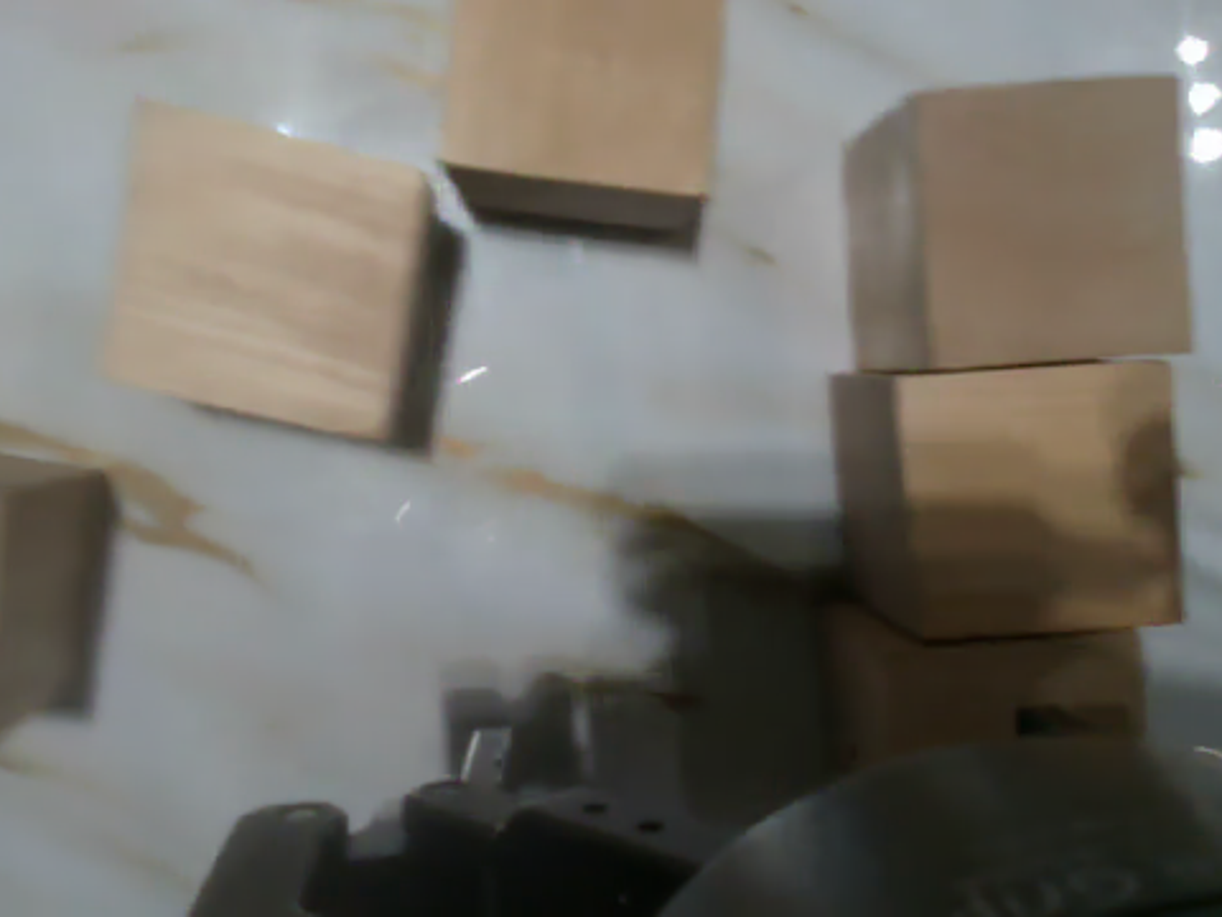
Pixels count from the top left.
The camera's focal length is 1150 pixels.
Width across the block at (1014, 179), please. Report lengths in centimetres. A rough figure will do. roughly 7 cm
